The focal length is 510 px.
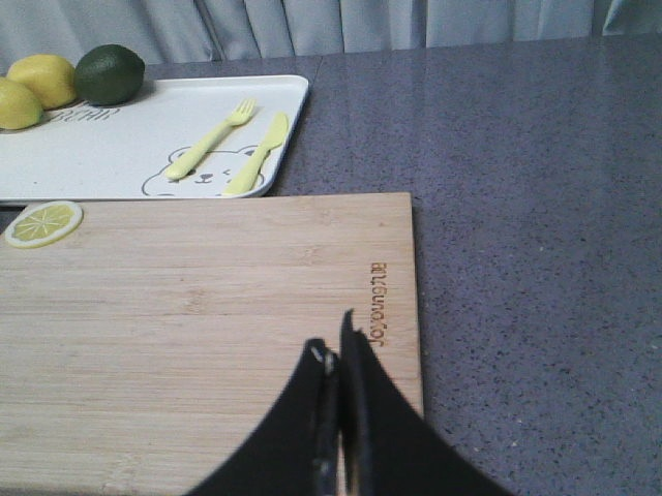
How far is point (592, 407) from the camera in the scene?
26.4cm

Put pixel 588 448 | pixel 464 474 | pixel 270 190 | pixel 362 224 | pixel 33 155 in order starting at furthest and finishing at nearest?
pixel 33 155 → pixel 270 190 → pixel 362 224 → pixel 588 448 → pixel 464 474

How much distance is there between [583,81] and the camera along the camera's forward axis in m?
0.567

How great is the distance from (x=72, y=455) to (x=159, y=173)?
0.967 feet

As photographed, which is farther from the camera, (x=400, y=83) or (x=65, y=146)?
(x=400, y=83)

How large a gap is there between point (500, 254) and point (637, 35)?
48.2 cm

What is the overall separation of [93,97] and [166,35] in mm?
183

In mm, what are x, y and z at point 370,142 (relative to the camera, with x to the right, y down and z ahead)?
(43, -94, 508)

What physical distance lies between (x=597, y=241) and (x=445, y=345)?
0.146 meters

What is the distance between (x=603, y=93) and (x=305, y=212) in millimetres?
361

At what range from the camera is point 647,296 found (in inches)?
12.52

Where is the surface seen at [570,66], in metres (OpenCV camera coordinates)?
(0.284, -0.198, 0.601)

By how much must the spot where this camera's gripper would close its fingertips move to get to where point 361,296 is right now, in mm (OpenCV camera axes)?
(18, 6, 204)

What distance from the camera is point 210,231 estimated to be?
0.389 metres

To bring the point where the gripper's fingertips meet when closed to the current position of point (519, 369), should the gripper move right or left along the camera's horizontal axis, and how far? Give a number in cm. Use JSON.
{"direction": "right", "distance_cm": 10.4}

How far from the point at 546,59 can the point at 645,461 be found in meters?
0.514

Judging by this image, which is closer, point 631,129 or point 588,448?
point 588,448

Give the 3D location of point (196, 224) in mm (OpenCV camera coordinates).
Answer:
(-103, -9, 398)

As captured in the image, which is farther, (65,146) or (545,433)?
(65,146)

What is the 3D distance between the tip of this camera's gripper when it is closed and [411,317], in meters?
0.191

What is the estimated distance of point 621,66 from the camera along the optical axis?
586 mm

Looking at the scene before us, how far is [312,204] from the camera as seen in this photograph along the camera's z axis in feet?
1.325

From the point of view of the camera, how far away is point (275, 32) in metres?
0.709

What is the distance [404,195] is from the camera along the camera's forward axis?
1.308 ft

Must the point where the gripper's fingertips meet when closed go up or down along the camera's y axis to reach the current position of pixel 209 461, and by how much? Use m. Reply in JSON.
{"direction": "down", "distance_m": 0.076}

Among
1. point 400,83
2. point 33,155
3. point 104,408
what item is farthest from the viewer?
point 400,83

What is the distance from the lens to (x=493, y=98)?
555mm
